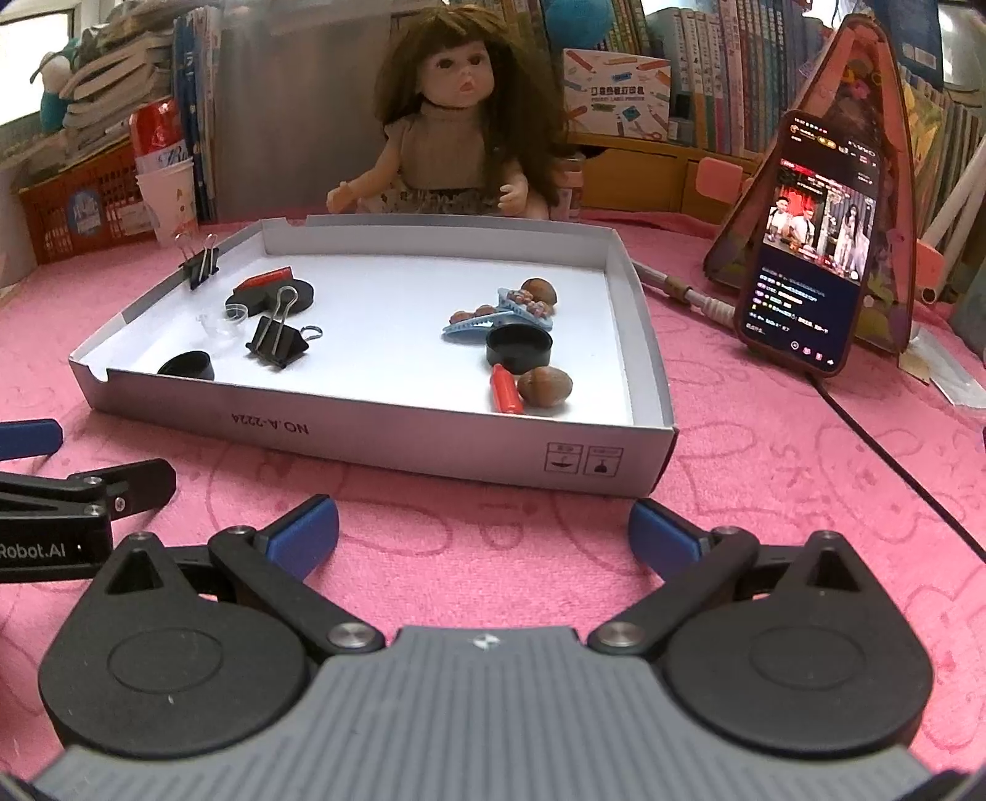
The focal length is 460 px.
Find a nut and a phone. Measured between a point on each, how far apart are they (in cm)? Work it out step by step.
Nut: at (544, 386), depth ≈ 20.0 cm
Phone: at (808, 241), depth ≈ 22.1 cm
Gap across the image ≈ 19.5 cm
Depth gap = 22.1 - 20.0 = 2.1 cm
Total distance = √(gap across the image² + depth gap²) = √(19.5² + 2.1²) = 19.6 cm
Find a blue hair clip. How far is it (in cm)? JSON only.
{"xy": [499, 316], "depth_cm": 24.8}
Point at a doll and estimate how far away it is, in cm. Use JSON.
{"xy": [459, 124], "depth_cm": 36.3}
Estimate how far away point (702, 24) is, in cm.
33.7
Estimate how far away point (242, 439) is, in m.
0.178
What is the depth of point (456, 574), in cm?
14.2
